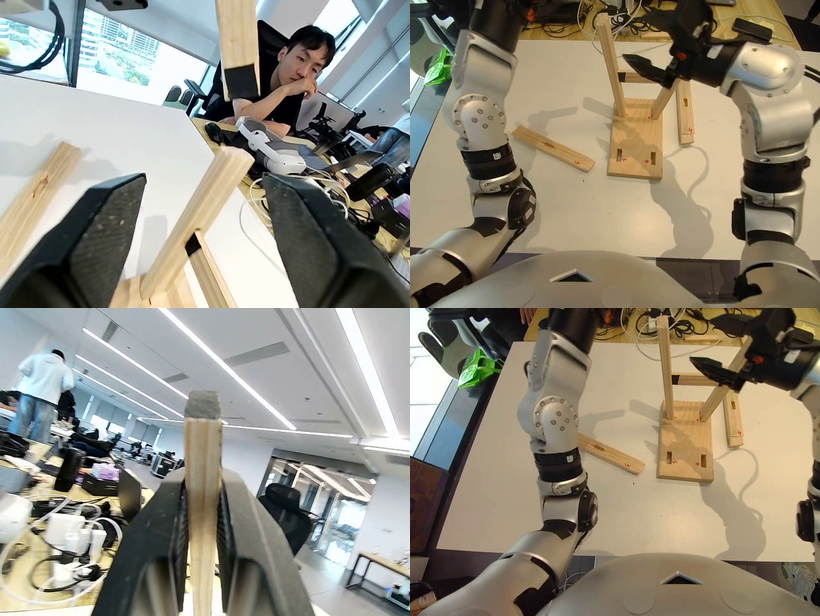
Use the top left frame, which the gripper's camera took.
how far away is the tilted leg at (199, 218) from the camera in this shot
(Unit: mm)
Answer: Depth: 194 millimeters.
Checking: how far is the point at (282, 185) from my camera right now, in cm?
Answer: Somewhere near 8.2 centimeters.
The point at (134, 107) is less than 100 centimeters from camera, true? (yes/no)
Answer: Yes.
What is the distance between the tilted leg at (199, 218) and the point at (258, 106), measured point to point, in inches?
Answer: My estimate is 30.7 inches.
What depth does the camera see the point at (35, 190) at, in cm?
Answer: It's 29.4 centimeters away.
